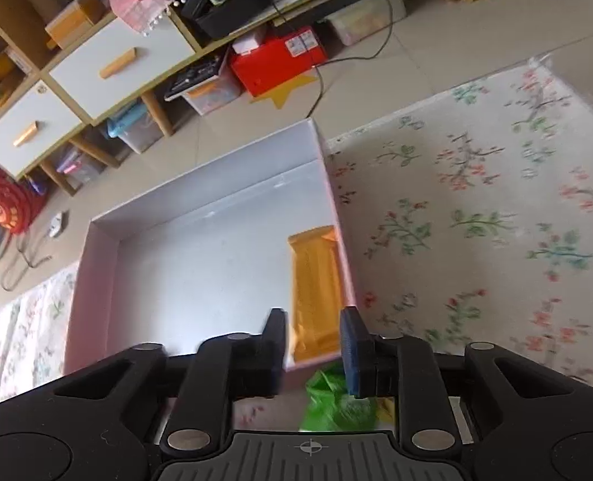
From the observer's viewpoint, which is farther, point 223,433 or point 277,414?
point 277,414

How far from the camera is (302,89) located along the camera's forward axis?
3.181 feet

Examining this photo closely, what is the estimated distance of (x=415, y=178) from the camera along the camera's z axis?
0.299m

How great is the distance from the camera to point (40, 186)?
4.015ft

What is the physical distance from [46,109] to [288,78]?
0.675 m

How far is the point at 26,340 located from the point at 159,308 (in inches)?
9.25

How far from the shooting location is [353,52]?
3.140ft

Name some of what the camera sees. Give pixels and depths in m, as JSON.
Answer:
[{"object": "gold packet", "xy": [314, 285], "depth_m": 0.281}, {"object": "box", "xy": [99, 235], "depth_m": 0.387}, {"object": "green packet", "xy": [337, 401], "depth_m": 0.192}, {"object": "floral rug", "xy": [535, 212], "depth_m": 0.242}]

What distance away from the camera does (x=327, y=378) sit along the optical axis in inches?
8.09

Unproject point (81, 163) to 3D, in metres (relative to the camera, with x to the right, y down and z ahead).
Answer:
(-0.682, -0.233, 1.179)

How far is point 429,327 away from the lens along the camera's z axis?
23.9 cm

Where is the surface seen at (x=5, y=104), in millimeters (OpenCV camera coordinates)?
(-827, -370, 923)

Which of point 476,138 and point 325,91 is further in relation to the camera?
point 325,91

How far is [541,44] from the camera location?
2.320 feet

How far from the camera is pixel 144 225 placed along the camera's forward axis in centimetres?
39.3

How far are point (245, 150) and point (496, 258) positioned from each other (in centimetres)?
21.2

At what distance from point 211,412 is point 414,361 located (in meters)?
0.043

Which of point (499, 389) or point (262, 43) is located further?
point (262, 43)
